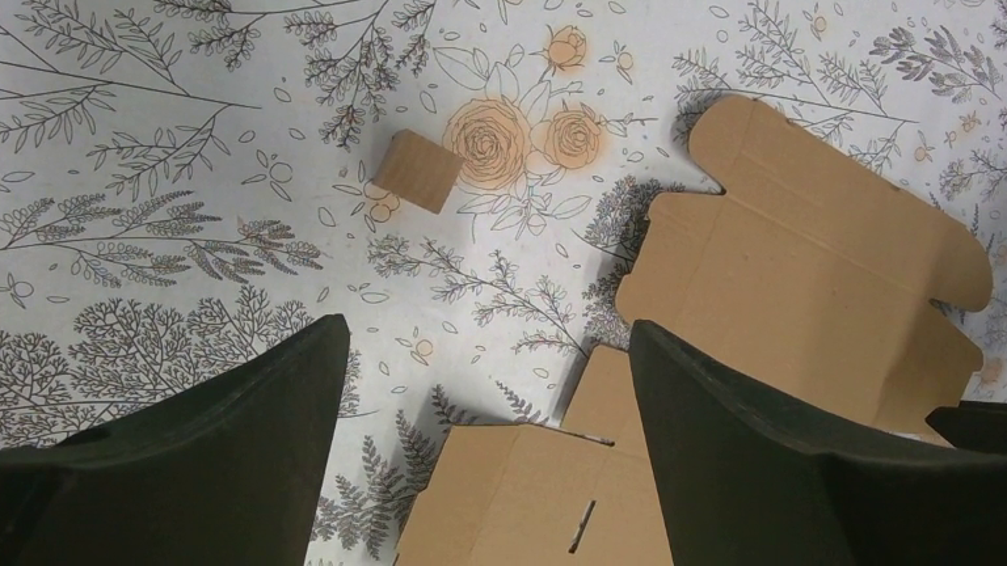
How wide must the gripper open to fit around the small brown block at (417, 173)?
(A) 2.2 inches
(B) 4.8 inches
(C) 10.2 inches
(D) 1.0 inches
D

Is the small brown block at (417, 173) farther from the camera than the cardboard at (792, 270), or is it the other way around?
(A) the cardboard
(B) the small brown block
A

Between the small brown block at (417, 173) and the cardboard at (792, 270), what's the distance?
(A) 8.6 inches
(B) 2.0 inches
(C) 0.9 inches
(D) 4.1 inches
A

